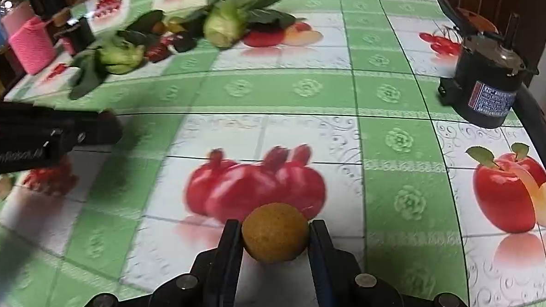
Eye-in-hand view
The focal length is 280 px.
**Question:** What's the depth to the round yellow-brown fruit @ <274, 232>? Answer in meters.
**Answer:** ~0.104 meters

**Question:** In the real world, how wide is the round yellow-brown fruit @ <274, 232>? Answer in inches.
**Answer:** ~1.0 inches

